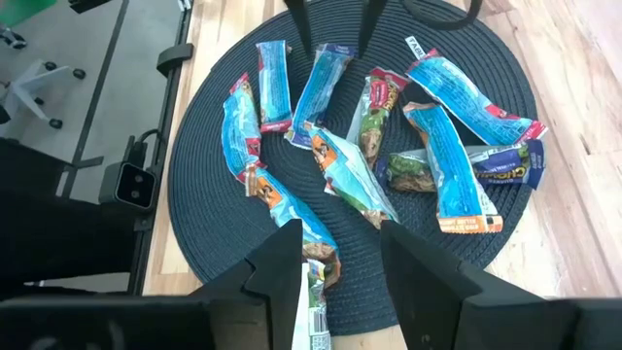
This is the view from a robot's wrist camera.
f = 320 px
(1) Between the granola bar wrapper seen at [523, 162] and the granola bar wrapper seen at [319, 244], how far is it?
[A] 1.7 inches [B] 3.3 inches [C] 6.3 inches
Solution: [C] 6.3 inches
